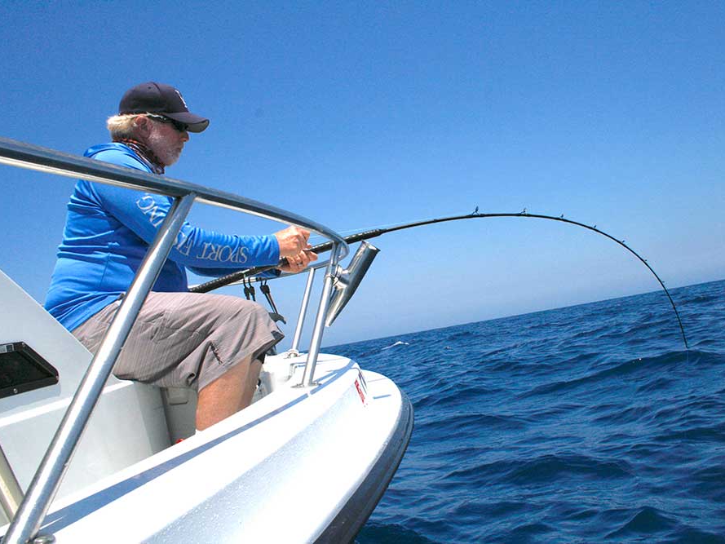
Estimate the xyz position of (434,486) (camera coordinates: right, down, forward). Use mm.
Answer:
(475, 1416, 3393)

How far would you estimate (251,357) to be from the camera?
1.76 meters

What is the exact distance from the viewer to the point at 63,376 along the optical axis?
157 cm

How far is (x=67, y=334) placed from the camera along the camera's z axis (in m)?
1.58

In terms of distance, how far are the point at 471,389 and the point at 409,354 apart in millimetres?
10428

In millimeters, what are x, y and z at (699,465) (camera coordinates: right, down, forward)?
(1903, 1093, 2858)

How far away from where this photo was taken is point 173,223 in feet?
3.66

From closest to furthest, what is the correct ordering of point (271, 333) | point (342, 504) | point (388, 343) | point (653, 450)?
point (342, 504)
point (271, 333)
point (653, 450)
point (388, 343)

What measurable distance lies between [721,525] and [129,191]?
8.96 feet

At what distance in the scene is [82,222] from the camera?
1818 mm

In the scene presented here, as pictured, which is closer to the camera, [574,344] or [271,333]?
[271,333]

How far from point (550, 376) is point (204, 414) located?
621 cm

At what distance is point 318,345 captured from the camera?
1885 mm

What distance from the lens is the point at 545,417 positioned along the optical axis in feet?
15.6

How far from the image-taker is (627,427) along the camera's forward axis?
384 cm

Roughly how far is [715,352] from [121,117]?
7007 mm

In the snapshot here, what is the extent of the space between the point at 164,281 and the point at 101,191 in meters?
0.43

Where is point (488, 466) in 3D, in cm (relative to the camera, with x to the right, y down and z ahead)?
(88, 136, 358)

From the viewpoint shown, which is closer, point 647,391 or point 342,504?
point 342,504

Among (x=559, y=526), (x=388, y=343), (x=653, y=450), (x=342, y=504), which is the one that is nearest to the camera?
(x=342, y=504)

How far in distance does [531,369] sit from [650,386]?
2846 mm

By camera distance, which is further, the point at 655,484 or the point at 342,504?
the point at 655,484

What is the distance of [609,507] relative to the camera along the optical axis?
2545 mm
